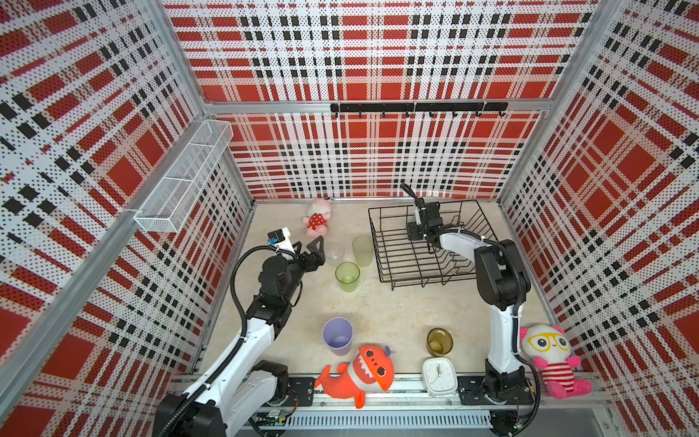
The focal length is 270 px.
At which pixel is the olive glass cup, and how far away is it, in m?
(439, 342), 0.834 m
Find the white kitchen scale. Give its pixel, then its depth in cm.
(440, 374), 75.1 cm
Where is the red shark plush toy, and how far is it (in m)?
(373, 366), 0.710 m
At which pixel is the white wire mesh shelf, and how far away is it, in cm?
(168, 207), 70.3 cm
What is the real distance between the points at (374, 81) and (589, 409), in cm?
113.9
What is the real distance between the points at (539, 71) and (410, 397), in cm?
106.6
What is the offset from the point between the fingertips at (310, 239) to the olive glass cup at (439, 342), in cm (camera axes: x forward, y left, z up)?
4.2, -39.5, -32.6
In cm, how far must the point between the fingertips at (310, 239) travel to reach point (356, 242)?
20.9
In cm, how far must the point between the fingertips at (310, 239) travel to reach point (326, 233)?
29.2
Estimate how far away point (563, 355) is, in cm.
75.8
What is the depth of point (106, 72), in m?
0.590
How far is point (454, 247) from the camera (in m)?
0.712
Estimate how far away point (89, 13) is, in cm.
55.3
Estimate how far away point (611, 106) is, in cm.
72.3
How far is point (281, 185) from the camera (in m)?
1.226
